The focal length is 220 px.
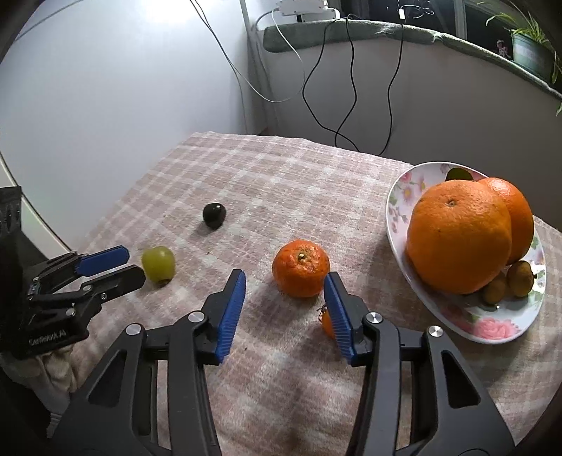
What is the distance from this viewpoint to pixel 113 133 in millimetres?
264

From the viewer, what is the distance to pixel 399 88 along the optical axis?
1.180 feet

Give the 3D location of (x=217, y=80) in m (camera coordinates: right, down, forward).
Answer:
(-0.152, -0.335, 0.418)

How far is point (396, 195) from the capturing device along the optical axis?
6.13 inches

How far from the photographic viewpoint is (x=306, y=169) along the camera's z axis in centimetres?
24.6

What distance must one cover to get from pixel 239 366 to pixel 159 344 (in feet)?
0.24

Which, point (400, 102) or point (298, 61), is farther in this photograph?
point (298, 61)

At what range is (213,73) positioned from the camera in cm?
39.7

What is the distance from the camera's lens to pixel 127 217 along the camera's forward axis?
0.24m

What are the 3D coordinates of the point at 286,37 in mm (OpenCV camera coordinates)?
(11, -445, 382)

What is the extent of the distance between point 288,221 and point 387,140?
437 mm

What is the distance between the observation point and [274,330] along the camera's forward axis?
133 millimetres

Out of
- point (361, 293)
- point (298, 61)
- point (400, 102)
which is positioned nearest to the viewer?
point (361, 293)

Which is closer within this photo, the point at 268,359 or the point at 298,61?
the point at 268,359

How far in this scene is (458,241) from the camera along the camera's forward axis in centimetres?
7.9

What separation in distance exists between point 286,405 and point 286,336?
48 millimetres

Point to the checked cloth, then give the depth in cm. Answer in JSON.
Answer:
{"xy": [267, 168], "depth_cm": 25.8}

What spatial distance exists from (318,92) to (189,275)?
489 millimetres
